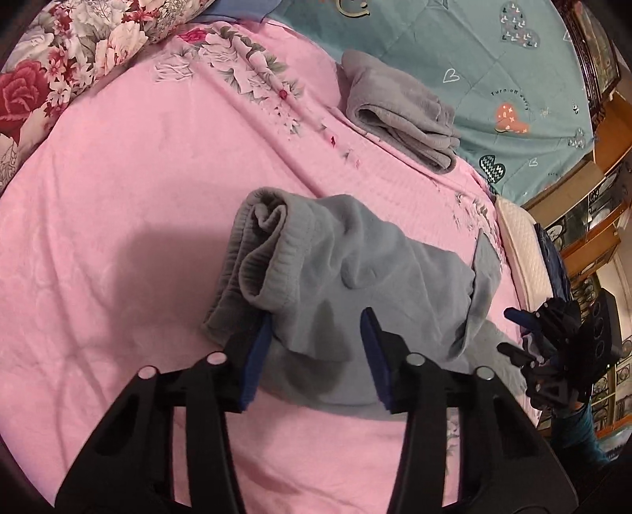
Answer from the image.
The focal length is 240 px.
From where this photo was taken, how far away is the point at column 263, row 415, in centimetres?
Close to 11.2 centimetres.
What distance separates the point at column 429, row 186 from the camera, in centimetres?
It's about 38.3 centimetres away.
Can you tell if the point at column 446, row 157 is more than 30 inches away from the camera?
no
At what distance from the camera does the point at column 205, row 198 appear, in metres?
Around 0.158 metres.
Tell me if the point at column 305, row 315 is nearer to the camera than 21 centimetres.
yes
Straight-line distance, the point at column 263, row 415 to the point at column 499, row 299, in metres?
Around 0.505 metres, point to point.
